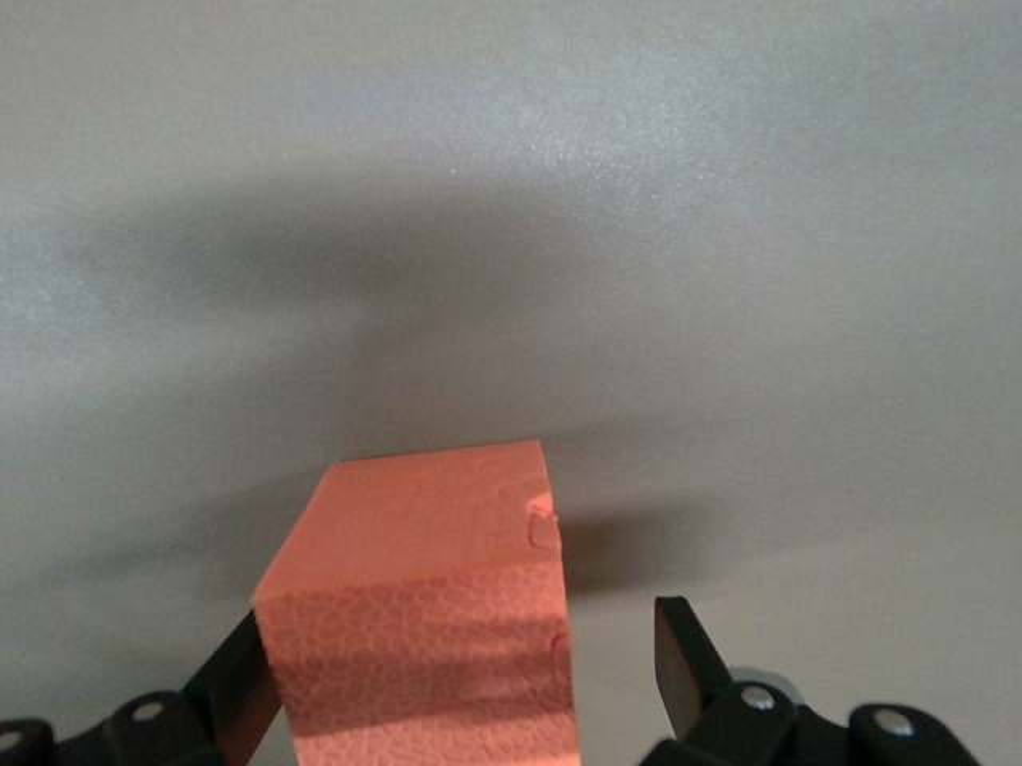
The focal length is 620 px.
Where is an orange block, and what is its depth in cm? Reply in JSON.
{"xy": [412, 610], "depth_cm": 11.2}
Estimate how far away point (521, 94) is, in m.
0.15
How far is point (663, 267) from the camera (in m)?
0.16
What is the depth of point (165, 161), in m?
0.15
